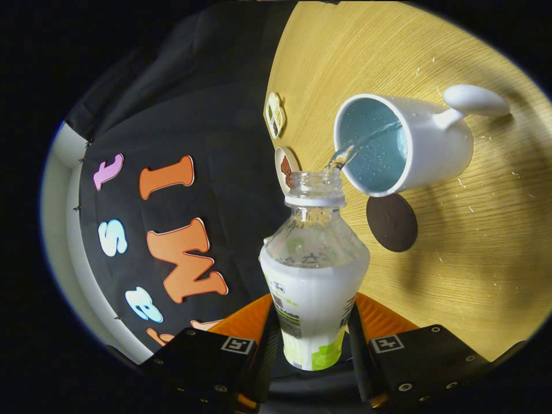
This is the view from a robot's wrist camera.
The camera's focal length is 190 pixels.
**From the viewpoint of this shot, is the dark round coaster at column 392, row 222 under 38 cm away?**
yep

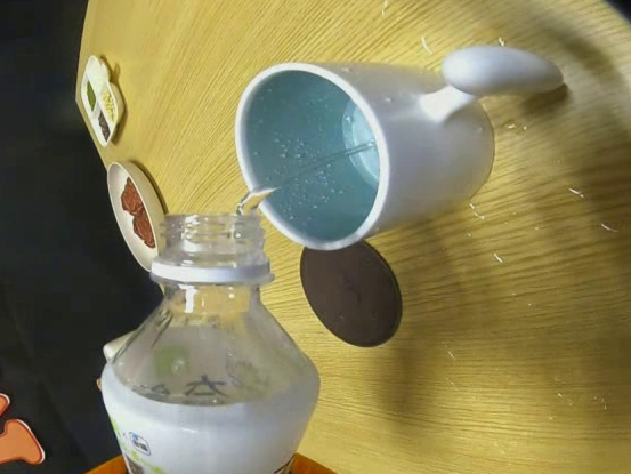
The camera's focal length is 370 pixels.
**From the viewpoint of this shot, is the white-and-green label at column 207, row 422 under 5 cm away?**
nope

